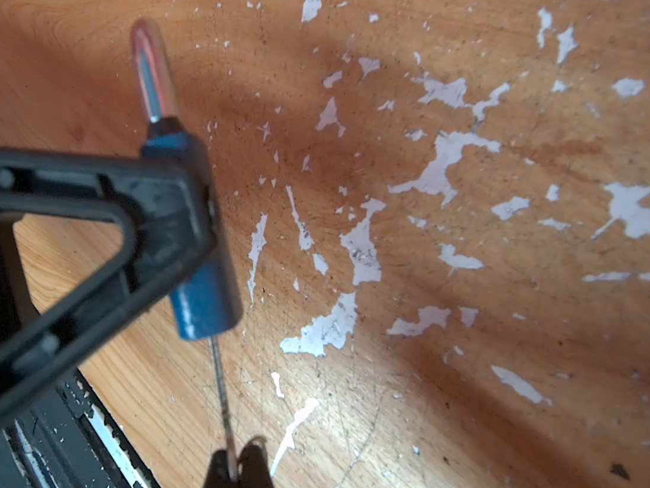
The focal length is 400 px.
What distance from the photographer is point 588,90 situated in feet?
0.475

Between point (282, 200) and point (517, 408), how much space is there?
0.362 ft

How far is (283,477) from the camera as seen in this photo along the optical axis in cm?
16.7

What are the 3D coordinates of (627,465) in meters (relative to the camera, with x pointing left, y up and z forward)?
(-0.081, -0.058, 0.133)

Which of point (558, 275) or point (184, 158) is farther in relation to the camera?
point (558, 275)

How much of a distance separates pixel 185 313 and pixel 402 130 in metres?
0.122

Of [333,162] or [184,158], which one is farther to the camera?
[333,162]

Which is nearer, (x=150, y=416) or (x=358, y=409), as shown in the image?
(x=358, y=409)

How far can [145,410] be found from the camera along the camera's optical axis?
0.649 feet

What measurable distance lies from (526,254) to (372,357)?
0.200 ft

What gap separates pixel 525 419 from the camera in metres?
0.142

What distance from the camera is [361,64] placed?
17.3cm

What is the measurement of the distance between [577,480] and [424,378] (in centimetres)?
4.6

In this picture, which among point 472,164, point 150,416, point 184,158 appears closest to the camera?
point 184,158

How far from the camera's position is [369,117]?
0.557 feet

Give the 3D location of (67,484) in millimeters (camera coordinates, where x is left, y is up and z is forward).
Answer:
(158, -140, 219)

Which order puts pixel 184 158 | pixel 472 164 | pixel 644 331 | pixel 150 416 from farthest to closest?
pixel 150 416 > pixel 472 164 > pixel 644 331 > pixel 184 158

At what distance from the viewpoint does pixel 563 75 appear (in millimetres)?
148

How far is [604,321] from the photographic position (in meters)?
0.138

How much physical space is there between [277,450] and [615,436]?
111 mm

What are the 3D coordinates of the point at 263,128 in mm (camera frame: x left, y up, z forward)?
(31, 52, 188)

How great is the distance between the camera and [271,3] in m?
0.193
